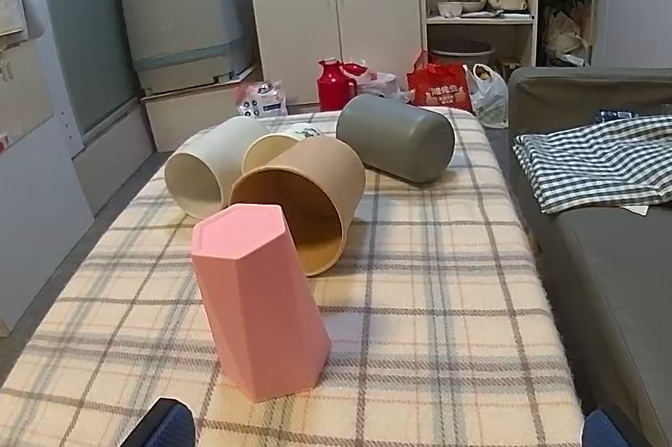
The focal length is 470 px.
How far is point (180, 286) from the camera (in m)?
0.34
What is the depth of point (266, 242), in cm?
20.8
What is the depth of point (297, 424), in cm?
23.8
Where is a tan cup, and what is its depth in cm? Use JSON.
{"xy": [329, 176], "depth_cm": 31.1}
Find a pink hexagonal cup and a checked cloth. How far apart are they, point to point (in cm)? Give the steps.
Pink hexagonal cup: at (266, 323), depth ~ 22.5 cm
Checked cloth: at (637, 159), depth ~ 80.8 cm
Gap in the image plane ~ 59.6 cm
Depth gap = 80.8 - 22.5 = 58.3 cm
Distance = sqrt(gap in the image plane**2 + depth gap**2) = sqrt(59.6**2 + 58.3**2) = 83.4 cm
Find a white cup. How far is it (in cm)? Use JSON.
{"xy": [202, 173], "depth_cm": 41.0}
